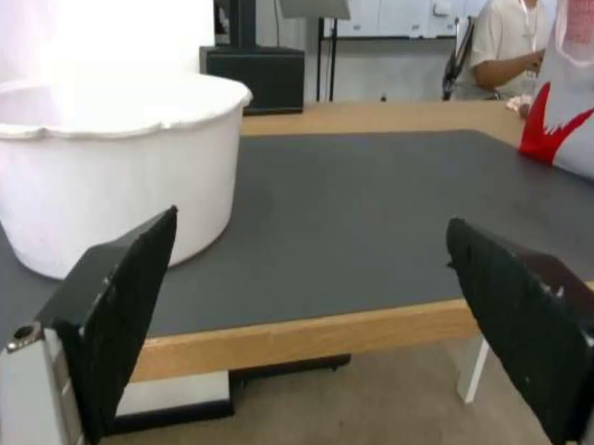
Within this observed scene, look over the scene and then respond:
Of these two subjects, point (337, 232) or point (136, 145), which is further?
point (337, 232)

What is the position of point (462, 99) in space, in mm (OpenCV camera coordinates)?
(1012, -567, 2193)

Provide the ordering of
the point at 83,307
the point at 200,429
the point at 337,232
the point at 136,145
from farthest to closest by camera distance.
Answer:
the point at 200,429
the point at 337,232
the point at 136,145
the point at 83,307

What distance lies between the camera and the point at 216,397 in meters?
1.124

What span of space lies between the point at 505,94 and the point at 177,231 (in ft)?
7.015

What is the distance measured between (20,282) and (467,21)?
2.505 metres

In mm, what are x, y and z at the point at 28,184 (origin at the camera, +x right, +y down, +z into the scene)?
(-186, -20, 234)

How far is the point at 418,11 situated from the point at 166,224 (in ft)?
10.736

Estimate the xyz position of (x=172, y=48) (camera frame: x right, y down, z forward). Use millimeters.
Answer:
(-284, -298, 793)

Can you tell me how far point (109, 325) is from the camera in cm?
8.5

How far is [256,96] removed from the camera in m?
0.723

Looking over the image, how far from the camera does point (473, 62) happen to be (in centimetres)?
208.5

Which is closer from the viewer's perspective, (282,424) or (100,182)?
(100,182)

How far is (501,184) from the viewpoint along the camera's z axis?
47.7 cm

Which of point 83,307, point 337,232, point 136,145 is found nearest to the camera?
point 83,307

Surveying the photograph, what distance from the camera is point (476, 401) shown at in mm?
1235

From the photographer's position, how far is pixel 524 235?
367 mm

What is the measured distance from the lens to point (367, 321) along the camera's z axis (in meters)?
0.272

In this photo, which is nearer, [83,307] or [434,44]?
[83,307]

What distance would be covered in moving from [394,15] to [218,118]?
302.0 cm

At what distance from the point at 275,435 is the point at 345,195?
856 mm

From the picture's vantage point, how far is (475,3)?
9.933ft
